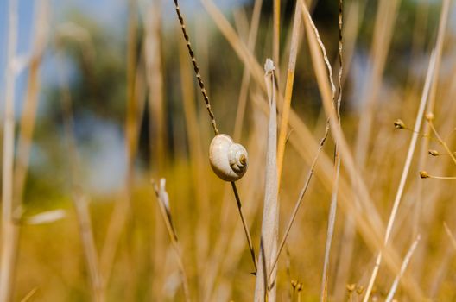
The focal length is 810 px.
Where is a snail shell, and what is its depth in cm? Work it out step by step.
Location: (228, 158)
Opposite edges: (216, 135), (238, 179)
Span in pixels = √((238 - 216)² + (179 - 135)²) = 49 px
Real span ≈ 1.4 cm
Distance = focal length · real span / span in pixels = 810 · 1.4 / 49 = 23.1 cm
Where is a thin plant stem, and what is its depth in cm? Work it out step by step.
Location: (299, 199)
Opposite edges: (269, 279), (328, 125)
Span in pixels = √((328 - 269)² + (279 - 125)²) = 165 px
Real span ≈ 4.8 cm
Distance = focal length · real span / span in pixels = 810 · 4.8 / 165 = 23.6 cm
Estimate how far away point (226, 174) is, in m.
0.233
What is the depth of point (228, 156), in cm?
23.4
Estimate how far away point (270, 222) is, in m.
0.229
